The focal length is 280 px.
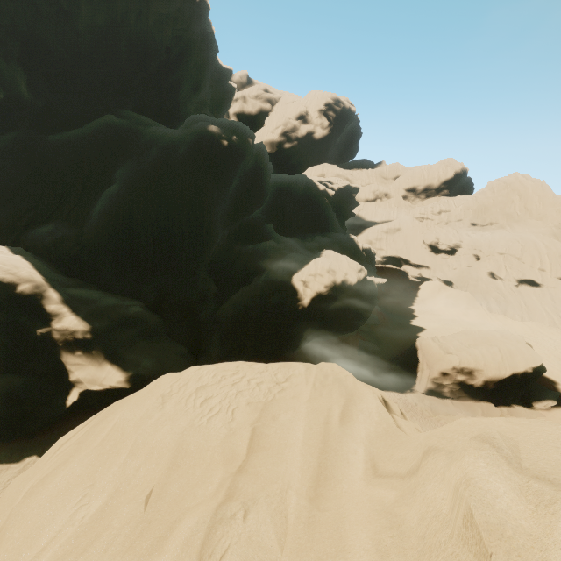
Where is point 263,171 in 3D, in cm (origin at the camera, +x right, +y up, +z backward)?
(-224, 1431, -3678)

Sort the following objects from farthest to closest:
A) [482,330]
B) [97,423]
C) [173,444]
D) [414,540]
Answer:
[482,330], [97,423], [173,444], [414,540]

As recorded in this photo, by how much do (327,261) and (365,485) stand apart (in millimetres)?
25915

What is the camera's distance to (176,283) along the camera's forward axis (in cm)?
3055

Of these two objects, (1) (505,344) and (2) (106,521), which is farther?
(1) (505,344)

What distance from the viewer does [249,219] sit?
3966 centimetres

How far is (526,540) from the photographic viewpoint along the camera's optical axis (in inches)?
55.2

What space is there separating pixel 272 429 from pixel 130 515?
8.73ft

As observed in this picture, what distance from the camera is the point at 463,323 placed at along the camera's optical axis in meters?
41.5

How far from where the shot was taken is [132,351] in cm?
2338

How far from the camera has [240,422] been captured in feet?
21.2

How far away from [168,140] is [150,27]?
1896cm

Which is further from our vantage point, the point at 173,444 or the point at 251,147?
the point at 251,147

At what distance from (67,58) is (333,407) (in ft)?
161

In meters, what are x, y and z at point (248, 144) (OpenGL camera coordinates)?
(-3.85, 16.40, -33.75)

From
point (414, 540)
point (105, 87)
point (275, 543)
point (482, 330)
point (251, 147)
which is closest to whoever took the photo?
point (414, 540)

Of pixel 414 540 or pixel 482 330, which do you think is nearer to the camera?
pixel 414 540

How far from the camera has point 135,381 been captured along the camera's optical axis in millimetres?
21750

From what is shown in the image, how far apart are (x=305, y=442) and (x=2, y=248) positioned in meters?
30.5

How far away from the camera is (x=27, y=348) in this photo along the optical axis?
19.9 meters

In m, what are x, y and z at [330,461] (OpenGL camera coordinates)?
(0.82, -2.95, -4.58)

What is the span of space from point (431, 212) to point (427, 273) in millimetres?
16661

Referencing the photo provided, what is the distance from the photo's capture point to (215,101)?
6047cm
